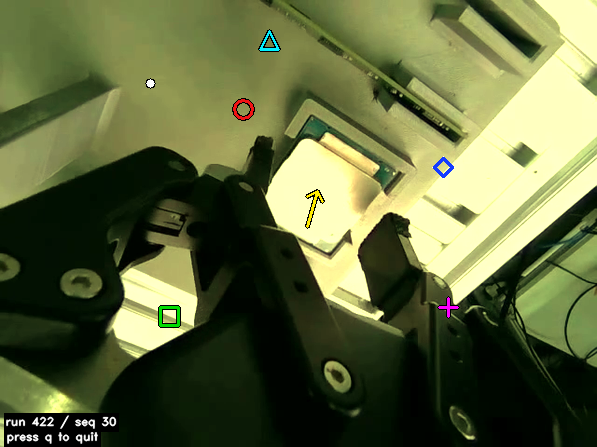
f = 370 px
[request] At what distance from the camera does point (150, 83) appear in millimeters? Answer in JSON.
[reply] {"value_mm": 155}
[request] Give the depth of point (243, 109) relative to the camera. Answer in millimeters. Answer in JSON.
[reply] {"value_mm": 160}
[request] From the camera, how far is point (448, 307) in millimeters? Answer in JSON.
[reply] {"value_mm": 108}
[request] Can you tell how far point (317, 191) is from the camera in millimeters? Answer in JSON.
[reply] {"value_mm": 164}
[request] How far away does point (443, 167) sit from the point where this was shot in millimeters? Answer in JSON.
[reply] {"value_mm": 171}
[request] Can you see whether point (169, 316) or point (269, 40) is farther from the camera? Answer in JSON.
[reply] {"value": "point (169, 316)"}
